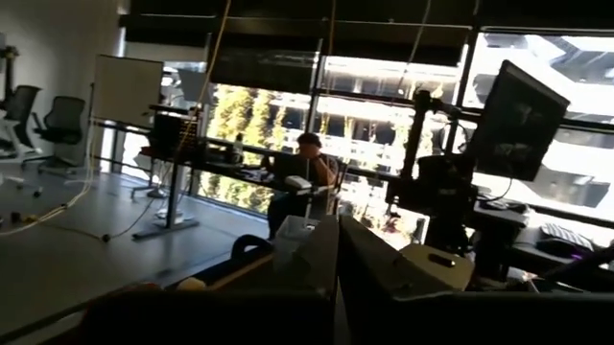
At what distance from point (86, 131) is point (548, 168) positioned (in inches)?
213.18

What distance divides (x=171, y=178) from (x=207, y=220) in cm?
71.5

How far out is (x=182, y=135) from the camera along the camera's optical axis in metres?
2.355

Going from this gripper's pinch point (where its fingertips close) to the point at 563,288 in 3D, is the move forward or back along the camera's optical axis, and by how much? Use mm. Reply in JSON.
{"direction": "forward", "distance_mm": 486}

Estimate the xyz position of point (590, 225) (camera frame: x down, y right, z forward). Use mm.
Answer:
(451, 2531, 2772)

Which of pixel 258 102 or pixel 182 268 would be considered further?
pixel 258 102

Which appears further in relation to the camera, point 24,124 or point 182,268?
point 24,124

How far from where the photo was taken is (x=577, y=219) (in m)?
2.817

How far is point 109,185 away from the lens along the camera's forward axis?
3929 millimetres

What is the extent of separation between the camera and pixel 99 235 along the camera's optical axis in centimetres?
254.9

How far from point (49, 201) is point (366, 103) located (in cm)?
332.5

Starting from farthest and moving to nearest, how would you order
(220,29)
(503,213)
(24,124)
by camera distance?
(220,29)
(24,124)
(503,213)

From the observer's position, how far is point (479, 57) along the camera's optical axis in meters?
2.794

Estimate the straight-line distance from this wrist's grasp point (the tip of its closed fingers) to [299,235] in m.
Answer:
0.660

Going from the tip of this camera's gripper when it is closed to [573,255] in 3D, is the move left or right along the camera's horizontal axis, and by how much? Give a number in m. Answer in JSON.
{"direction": "right", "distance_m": 0.768}

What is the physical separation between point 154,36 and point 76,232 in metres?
2.738

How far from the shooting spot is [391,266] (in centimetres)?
6.8

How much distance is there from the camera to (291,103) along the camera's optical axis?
3486mm

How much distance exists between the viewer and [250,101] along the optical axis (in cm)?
363.7

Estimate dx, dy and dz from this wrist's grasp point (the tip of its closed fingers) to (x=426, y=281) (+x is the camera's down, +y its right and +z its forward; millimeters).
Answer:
(2, 13, -48)

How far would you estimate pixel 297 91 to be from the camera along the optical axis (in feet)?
11.188

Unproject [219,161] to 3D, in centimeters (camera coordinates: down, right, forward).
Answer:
(-11.4, -72.5, 248.8)

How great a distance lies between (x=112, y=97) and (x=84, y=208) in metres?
1.576

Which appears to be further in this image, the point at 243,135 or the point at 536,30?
the point at 243,135

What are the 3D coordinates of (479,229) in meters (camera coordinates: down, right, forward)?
(0.168, 0.529, 0.964)

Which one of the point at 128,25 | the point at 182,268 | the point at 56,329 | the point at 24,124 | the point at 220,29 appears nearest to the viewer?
the point at 56,329

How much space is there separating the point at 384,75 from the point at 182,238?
2503 millimetres
